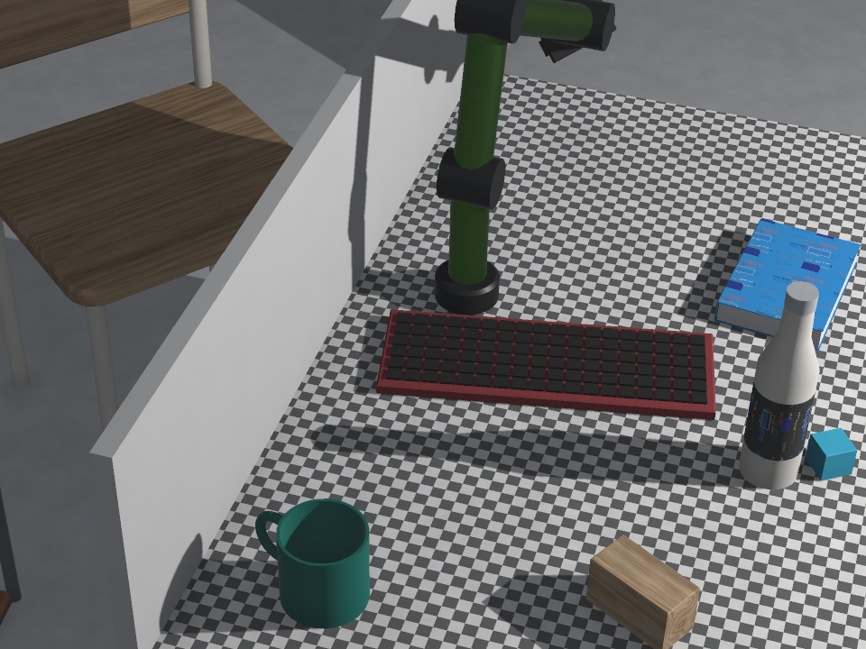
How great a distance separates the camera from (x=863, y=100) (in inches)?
145.03

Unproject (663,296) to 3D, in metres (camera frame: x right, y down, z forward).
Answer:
(0.263, -0.032, 2.003)

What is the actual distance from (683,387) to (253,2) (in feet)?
7.698

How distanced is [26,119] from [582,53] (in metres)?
1.190

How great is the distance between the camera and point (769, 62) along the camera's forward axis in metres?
3.796

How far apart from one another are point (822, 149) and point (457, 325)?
610 millimetres

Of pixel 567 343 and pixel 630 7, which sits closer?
pixel 567 343

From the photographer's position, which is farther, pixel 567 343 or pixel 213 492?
pixel 567 343

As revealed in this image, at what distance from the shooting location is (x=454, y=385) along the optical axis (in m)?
1.857

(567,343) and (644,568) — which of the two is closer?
(644,568)

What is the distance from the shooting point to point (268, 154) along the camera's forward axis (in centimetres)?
266.8

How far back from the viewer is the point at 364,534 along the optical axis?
5.283ft

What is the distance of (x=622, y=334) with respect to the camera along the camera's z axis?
1.922 m

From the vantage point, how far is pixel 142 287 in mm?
2441

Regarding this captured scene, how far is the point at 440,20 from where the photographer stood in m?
2.138

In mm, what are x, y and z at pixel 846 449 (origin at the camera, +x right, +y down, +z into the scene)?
(415, 126, 1761)

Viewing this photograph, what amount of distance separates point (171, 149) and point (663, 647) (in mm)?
1364
